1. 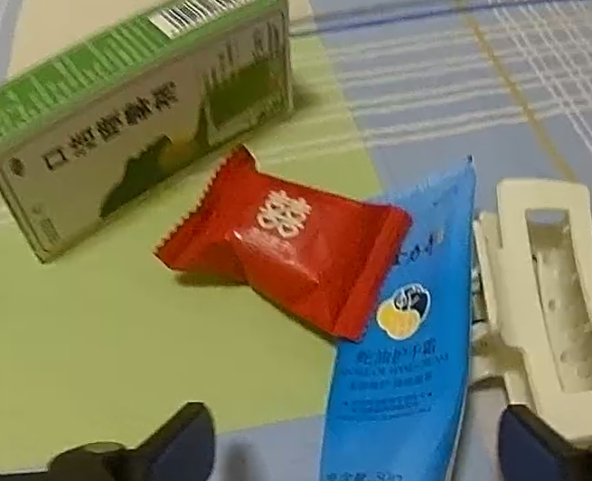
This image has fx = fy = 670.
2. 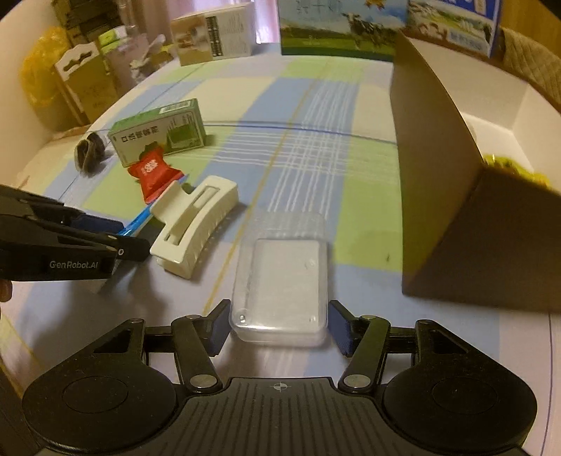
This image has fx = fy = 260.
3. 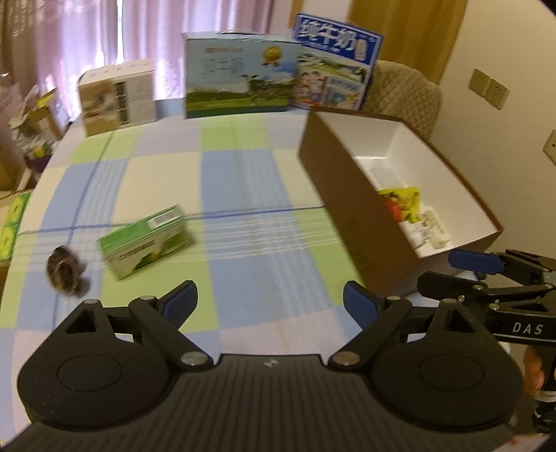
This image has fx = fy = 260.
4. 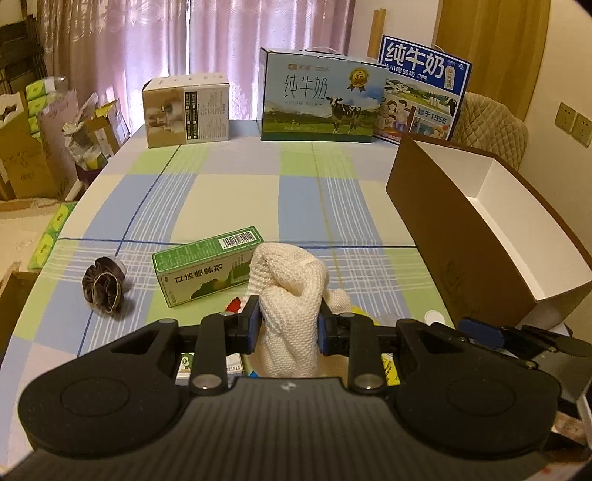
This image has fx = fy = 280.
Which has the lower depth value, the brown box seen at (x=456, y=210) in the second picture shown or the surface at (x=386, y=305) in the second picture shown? The brown box seen at (x=456, y=210) in the second picture shown.
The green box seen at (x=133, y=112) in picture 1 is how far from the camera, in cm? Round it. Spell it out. Twenty-one centimetres.
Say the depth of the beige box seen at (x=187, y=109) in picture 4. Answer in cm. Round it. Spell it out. Forty-nine centimetres.
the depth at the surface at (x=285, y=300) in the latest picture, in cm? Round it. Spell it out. Thirteen centimetres.
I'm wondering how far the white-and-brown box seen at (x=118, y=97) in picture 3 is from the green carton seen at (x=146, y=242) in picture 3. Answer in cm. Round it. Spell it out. Thirty-eight centimetres.
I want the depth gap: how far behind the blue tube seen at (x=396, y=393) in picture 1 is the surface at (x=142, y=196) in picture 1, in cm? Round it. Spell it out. Seven centimetres.
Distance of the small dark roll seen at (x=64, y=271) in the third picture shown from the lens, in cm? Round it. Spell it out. Twenty-four centimetres.
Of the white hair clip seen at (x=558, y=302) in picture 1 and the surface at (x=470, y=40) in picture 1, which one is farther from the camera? The surface at (x=470, y=40) in picture 1.
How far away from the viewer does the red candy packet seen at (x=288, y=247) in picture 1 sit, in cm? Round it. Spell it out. Twenty centimetres.
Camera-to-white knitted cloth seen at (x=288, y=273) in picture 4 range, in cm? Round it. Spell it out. Fourteen centimetres.
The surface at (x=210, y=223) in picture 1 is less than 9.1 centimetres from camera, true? No.
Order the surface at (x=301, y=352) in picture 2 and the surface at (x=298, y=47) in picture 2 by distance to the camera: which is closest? The surface at (x=301, y=352) in picture 2.
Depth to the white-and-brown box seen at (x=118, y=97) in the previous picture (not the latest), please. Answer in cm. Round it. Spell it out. Forty-five centimetres.
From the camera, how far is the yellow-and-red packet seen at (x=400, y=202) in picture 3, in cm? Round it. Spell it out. Forty-five centimetres.
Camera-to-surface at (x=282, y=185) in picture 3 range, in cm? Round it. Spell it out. Forty-six centimetres.
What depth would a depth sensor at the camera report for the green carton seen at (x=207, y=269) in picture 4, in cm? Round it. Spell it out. Twenty-six centimetres.
